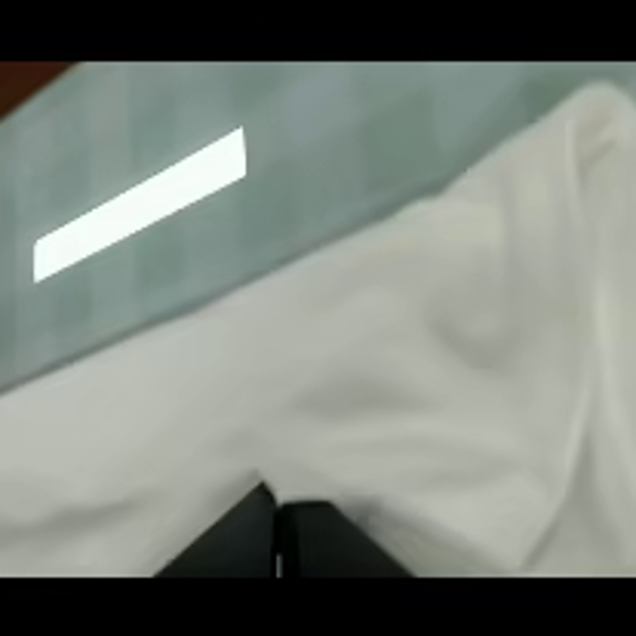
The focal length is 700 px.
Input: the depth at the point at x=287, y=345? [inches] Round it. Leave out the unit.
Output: 14
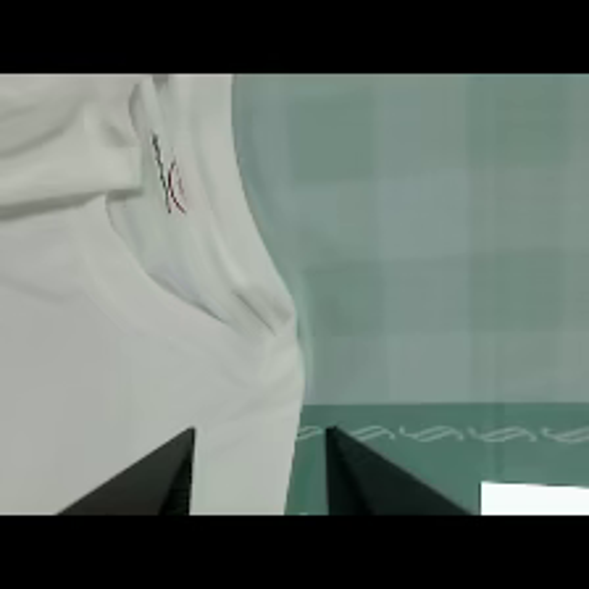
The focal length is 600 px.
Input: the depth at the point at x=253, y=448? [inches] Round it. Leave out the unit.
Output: 15
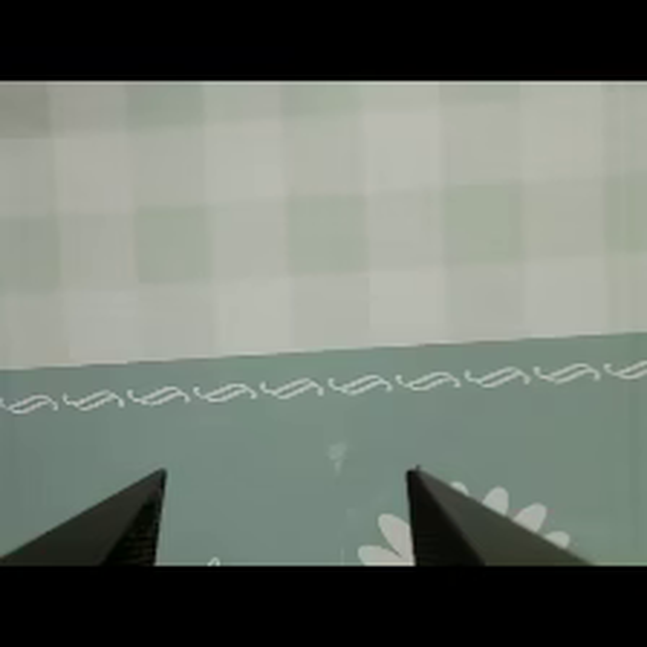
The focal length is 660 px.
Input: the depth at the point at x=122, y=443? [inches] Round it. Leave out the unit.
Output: 14
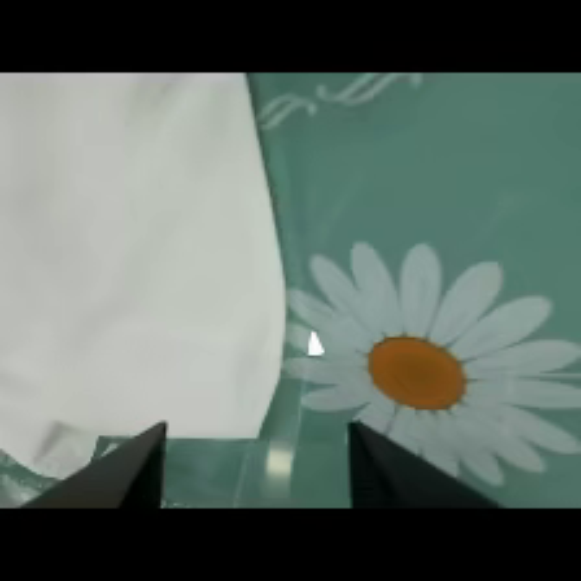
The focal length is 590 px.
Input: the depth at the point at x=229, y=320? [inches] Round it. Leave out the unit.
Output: 11
